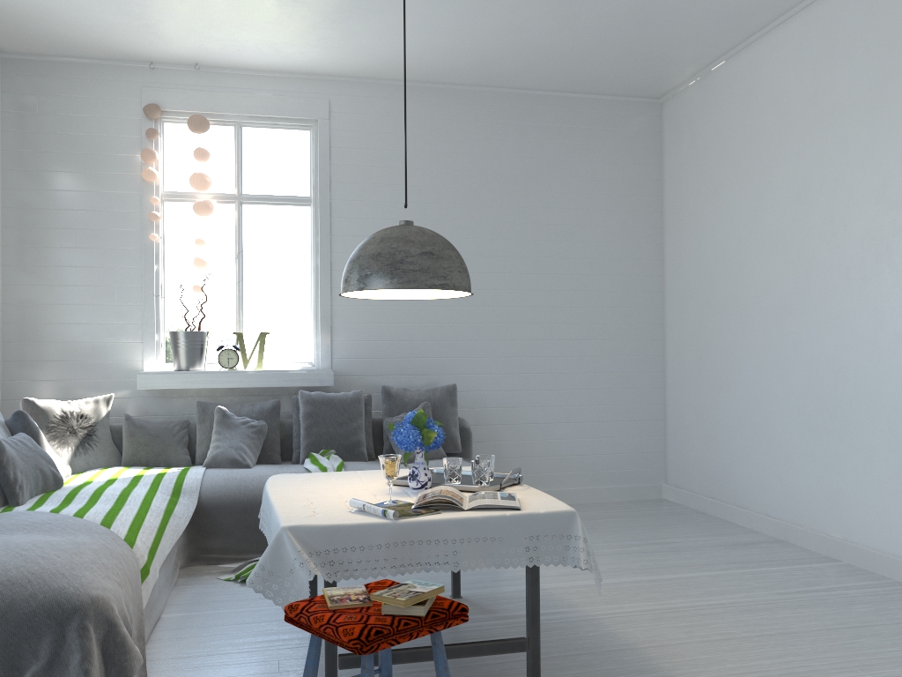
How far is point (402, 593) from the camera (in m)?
2.337
